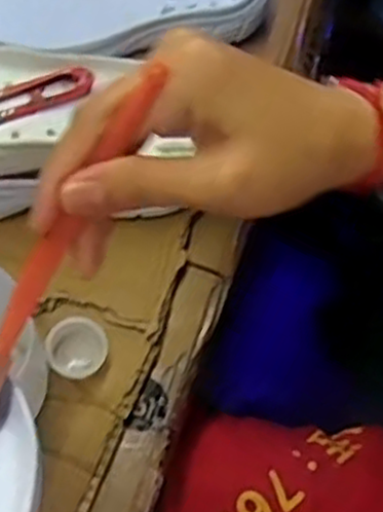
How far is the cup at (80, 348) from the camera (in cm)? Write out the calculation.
Edge pixels: (44, 348), (109, 348)
Physical size ≈ 3.8 cm
Apparent size = 109 - 44 = 65 px
Focal length ≈ 760 px
Distance = focal length × physical size / apparent size = 760 × 3.8 / 65 = 44.4 cm
